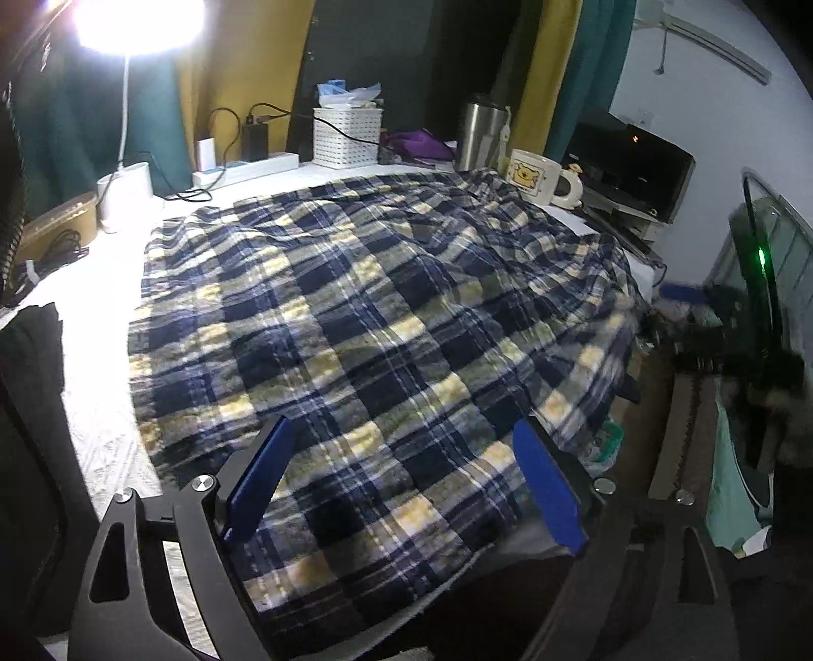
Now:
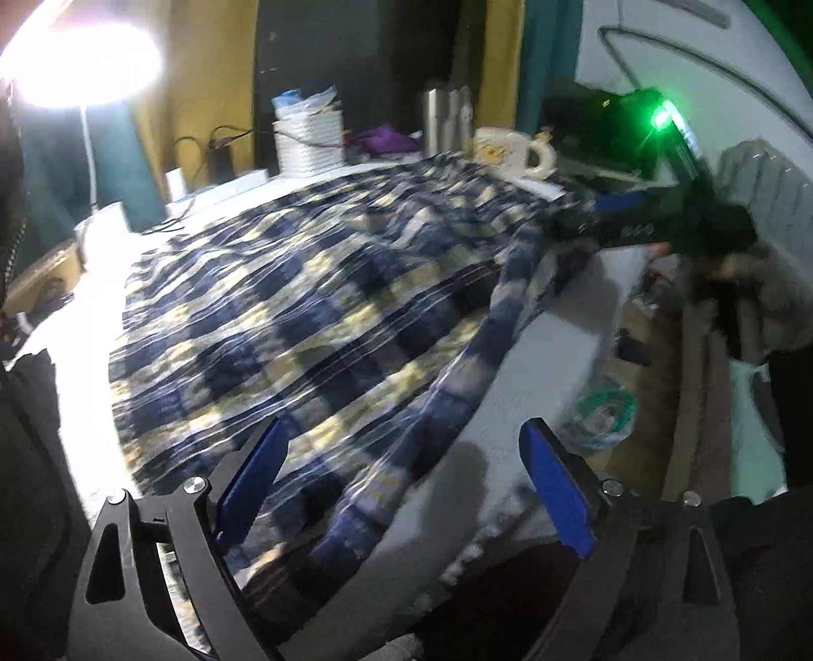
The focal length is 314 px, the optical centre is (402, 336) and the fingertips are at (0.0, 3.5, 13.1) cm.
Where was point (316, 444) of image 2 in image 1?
[354, 448]
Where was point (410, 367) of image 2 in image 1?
[454, 378]
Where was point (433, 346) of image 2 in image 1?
[478, 358]
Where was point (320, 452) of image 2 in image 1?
[358, 457]
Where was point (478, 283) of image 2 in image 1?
[520, 308]
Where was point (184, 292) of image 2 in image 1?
[212, 268]
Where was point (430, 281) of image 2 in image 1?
[475, 299]
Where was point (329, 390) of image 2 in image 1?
[370, 393]
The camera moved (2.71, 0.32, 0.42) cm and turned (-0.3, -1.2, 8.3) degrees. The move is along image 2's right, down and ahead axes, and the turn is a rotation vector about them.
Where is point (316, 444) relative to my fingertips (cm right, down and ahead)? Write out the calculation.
Match in image 1: (354, 448)
Lens distortion: too large to triangulate
Depth ≈ 13.0 cm
Right of the camera ≈ -3.8 cm
Down from the camera ≈ 4.8 cm
Offset = (right, down, depth) - fingertips = (-3.8, 4.8, 13.0) - (0.0, 3.5, 13.1) = (-3.8, 1.3, -0.1) cm
Is that point where the fingertips would close? maybe
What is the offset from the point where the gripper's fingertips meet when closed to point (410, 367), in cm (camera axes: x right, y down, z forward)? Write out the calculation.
Match in image 1: (454, 378)
Lens distortion: small
Without the rotation = (454, 378) rotated by (0.3, 1.2, -8.3) degrees = (466, 368)
Disparity in x = 466 - 410 = 56 px
Pixels from centre = 466 - 402 = 64 px
Depth = (focal length × move right - pixels from centre × move ahead) / disparity = (314 × 2.71 - 64 × 0.42) / 56 = (850.94 - 26.88) / 56 = 824.06 / 56 = 14.7 cm
Right of the camera = (x - centre x) × depth / focal length = (410 - 402) × 14.7 / 314 = 0.4 cm
Down from the camera = (y - centre y) × depth / focal length = (367 - 336) × 14.7 / 314 = 1.5 cm
Offset = (right, down, depth) - fingertips = (0.4, 1.5, 14.7) - (0.0, 3.5, 13.1) = (0.4, -2.0, 1.6) cm
Is that point where the fingertips would close? no
